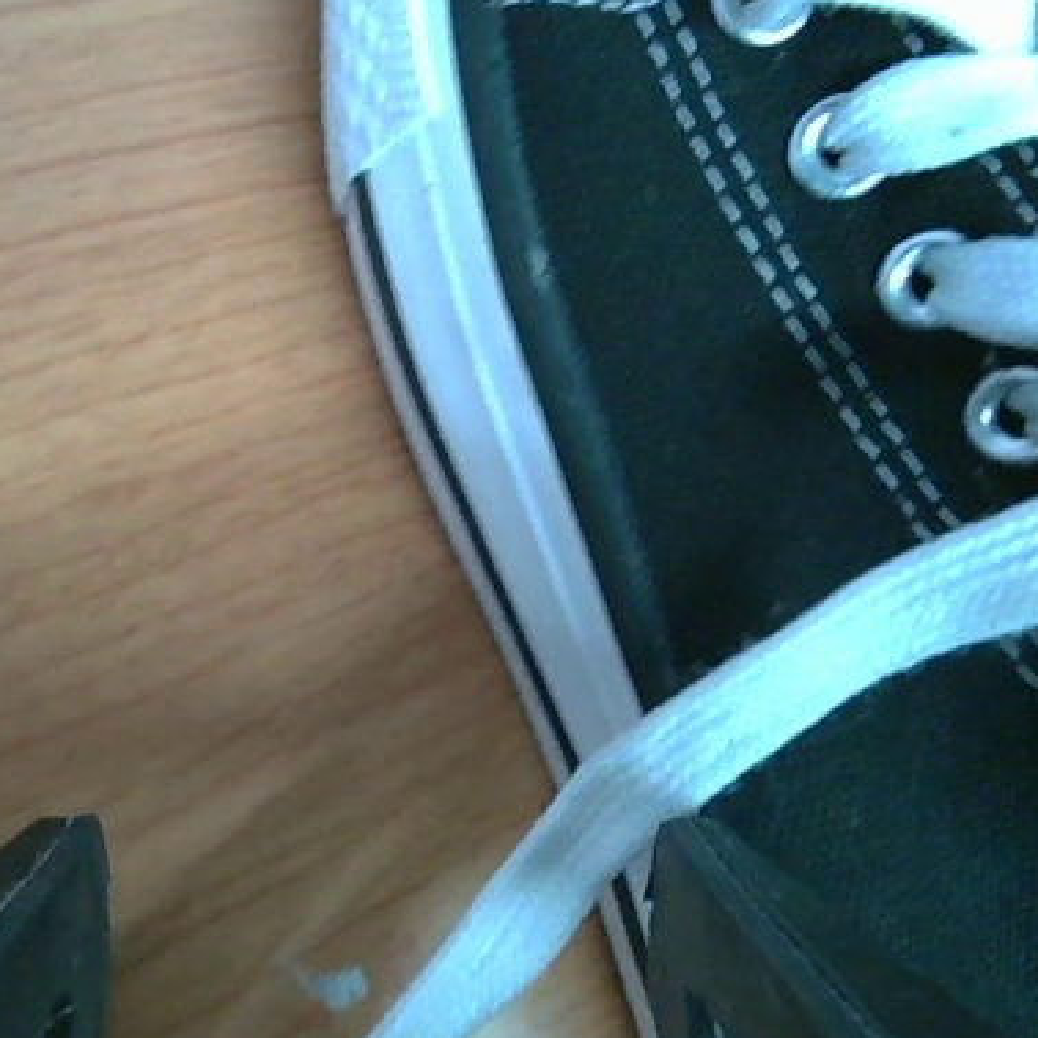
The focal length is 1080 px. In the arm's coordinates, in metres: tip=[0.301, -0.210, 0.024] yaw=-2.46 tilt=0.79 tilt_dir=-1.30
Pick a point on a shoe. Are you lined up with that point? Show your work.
Shoe: at (808, 264)
Spot straight below the gripper: (330, 879)
Offset right in the picture ~ 0.039 m
Offset up in the picture ~ 0.060 m
Picture right, in the arm's axes = (cos(yaw), sin(yaw)) = (cos(-2.46), sin(-2.46)) = (-0.777, -0.630)
Picture up, in the arm's axes = (-sin(yaw), cos(yaw)) = (0.630, -0.777)
Move = offset right * picture right + offset up * picture up = 0.039 * (-0.777, -0.630) + 0.060 * (0.630, -0.777) = (0.007, -0.071) m
New position = tip + move = (0.301, -0.210) + (0.007, -0.071) = (0.308, -0.281) m
Length of the move = sqrt(0.007**2 + (-0.071)**2) = 0.071 m
Lined up (within 0.02 m)? 0.071 >= 0.02, so no
